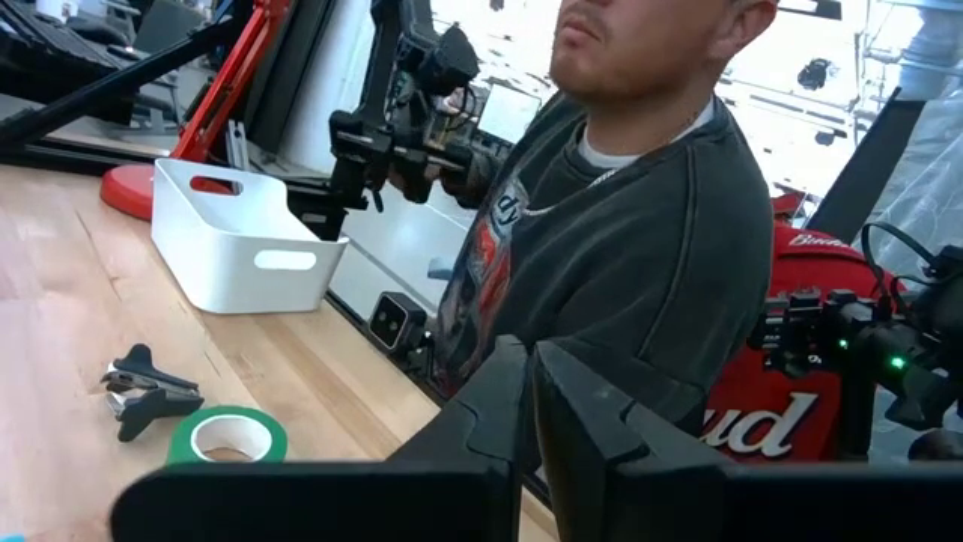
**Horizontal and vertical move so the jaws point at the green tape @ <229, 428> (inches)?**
left: 6.6, then down: 5.3

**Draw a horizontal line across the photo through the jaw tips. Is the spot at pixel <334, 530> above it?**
no

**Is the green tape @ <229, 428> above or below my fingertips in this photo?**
below

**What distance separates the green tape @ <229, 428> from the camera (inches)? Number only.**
11.7

